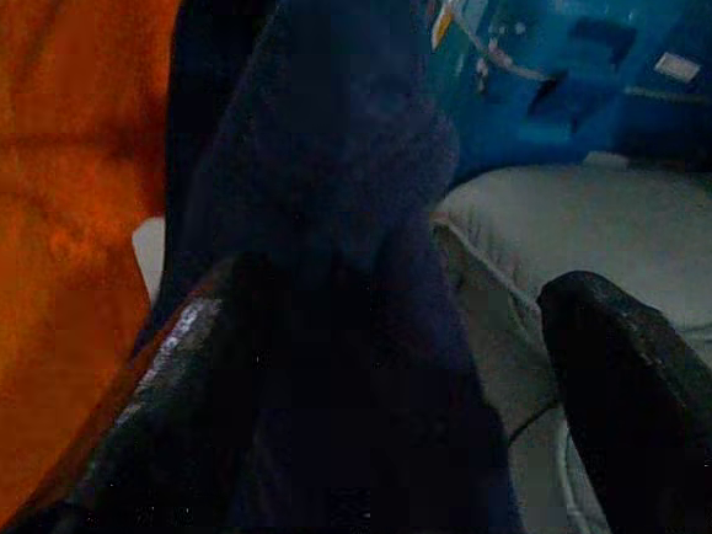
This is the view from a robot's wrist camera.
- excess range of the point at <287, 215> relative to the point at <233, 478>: 2.3 centimetres
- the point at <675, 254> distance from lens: 34.5 centimetres
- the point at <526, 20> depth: 41.6 centimetres
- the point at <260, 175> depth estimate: 10.2 centimetres
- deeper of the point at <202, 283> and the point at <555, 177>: The point at <555, 177>
